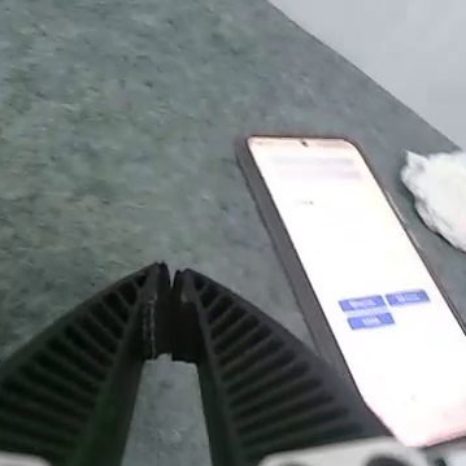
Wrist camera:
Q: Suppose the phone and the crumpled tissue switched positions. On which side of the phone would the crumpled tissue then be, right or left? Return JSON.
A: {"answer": "left"}
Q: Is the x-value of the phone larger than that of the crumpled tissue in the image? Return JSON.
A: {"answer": "no"}
